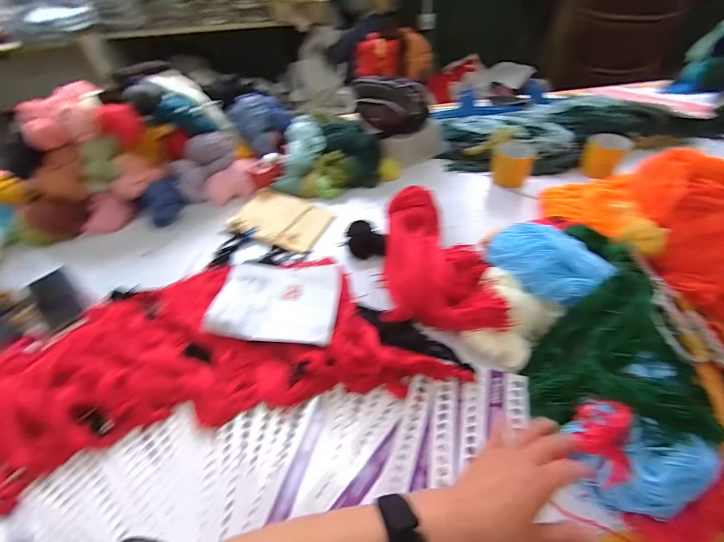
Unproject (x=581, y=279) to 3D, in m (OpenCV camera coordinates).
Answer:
(0.323, 0.013, 0.494)

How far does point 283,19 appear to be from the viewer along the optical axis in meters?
1.938

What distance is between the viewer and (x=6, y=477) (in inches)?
17.35

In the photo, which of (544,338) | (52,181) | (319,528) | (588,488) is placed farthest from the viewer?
(52,181)

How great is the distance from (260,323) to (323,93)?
194.3cm

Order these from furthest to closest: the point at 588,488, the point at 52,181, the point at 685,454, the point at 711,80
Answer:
the point at 711,80
the point at 52,181
the point at 588,488
the point at 685,454

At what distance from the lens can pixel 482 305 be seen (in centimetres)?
51.2

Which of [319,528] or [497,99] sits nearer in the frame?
[319,528]

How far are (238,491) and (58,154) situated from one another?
0.816 metres

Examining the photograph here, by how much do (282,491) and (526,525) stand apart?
287mm

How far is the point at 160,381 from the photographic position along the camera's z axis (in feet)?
1.610

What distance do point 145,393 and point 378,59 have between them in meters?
2.283

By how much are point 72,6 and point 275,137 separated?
73.16 inches

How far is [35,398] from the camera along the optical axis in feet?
1.553

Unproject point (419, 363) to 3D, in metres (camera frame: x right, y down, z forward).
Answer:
(0.084, 0.136, 0.492)

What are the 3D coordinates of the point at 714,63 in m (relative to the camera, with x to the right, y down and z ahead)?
(1.145, -0.676, 1.091)

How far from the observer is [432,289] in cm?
58.0

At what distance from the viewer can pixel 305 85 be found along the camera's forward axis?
7.555 feet

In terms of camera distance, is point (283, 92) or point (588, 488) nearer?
point (588, 488)

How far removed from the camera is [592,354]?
0.444 meters

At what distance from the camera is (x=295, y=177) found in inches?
32.71

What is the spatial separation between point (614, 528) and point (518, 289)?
1.000 feet
